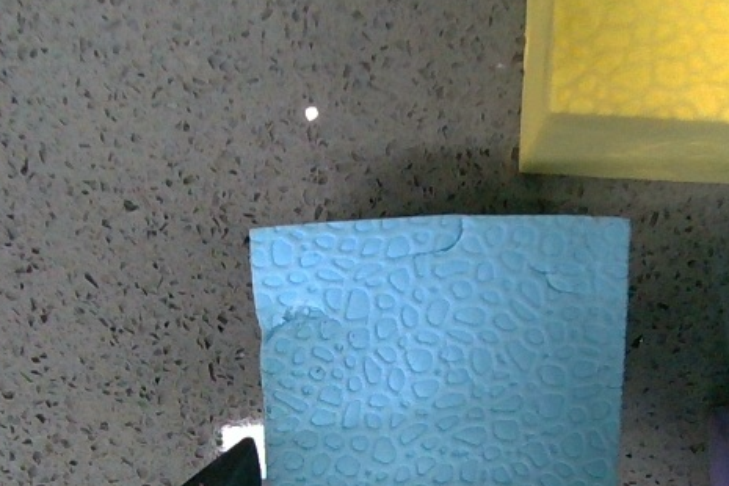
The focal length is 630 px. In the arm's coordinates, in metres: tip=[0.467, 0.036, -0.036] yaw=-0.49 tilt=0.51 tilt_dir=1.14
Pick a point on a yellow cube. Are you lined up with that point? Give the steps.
Yellow cube: at (695, 55)
Going straight down, the gripper lands at: (502, 455)
Offset right in the picture ~ 0.024 m
Offset up in the picture ~ 0.058 m
Picture right, in the arm's axes = (cos(yaw), sin(yaw)) = (cos(-0.49), sin(-0.49)) = (0.882, -0.471)
Picture up, in the arm's axes = (-sin(yaw), cos(yaw)) = (0.471, 0.882)
Move = offset right * picture right + offset up * picture up = 0.024 * (0.882, -0.471) + 0.058 * (0.471, 0.882) = (0.048, 0.040) m
Goal = tip + move = (0.467, 0.036) + (0.048, 0.040) = (0.515, 0.076) m
Distance to move = sqrt(0.048**2 + 0.040**2) = 0.062 m
Lined up (within 0.02 m)? 0.062 >= 0.02, so no
